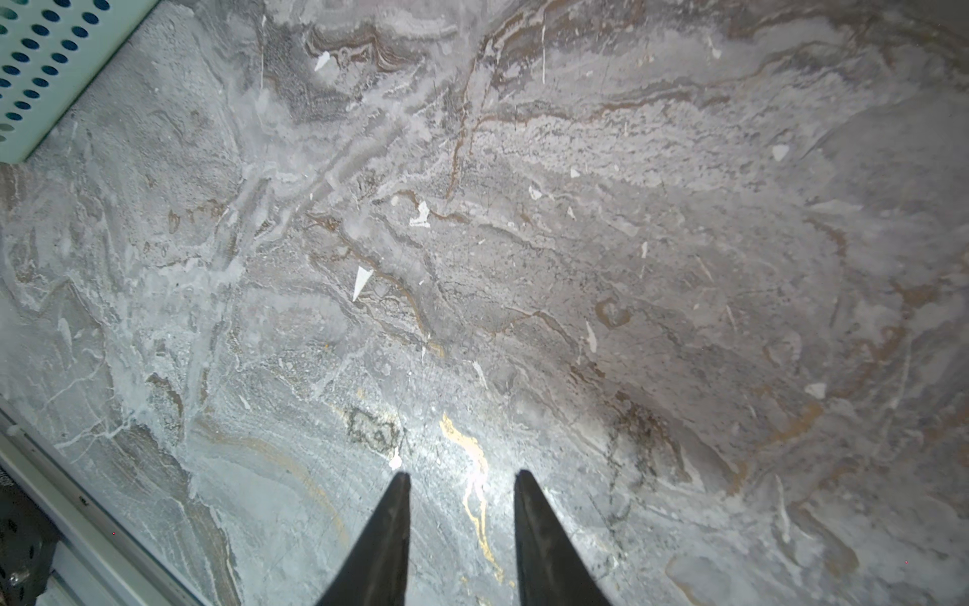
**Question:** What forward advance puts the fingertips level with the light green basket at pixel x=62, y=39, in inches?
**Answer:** Roughly 9.8 in.

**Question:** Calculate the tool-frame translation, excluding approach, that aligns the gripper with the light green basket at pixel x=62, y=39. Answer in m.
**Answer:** Move 0.296 m to the left and 0.136 m up.

